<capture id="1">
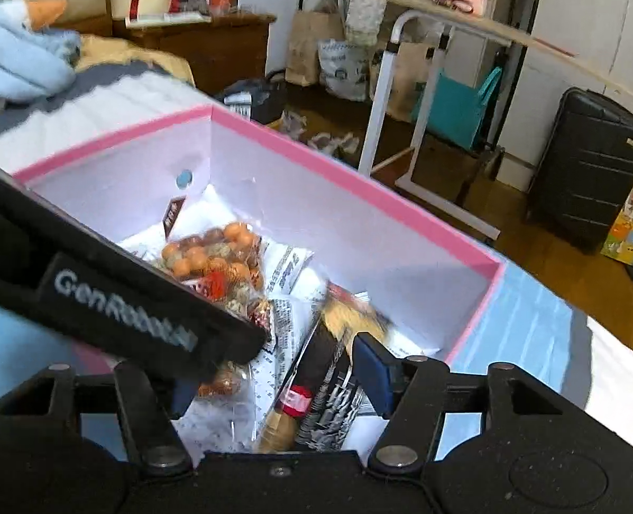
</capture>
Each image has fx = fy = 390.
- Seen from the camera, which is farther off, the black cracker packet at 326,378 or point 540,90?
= point 540,90
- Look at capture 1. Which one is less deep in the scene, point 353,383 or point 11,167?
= point 353,383
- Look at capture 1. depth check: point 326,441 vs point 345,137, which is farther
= point 345,137
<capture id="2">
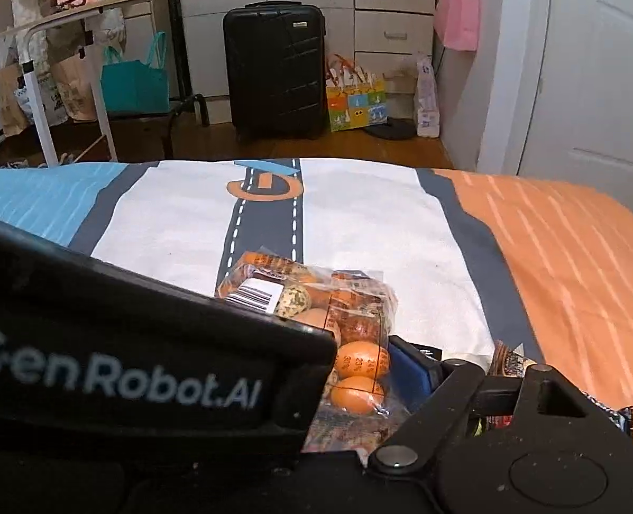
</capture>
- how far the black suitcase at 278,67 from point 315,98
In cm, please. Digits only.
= 18.6
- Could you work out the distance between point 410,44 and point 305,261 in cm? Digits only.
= 152.5
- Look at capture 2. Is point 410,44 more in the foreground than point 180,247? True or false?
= false
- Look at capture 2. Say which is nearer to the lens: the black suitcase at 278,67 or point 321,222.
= point 321,222
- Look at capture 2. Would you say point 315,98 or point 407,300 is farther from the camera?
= point 315,98
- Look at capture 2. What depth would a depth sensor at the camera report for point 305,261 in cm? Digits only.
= 29.3
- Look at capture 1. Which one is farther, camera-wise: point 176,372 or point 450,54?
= point 450,54
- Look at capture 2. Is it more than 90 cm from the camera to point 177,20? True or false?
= true
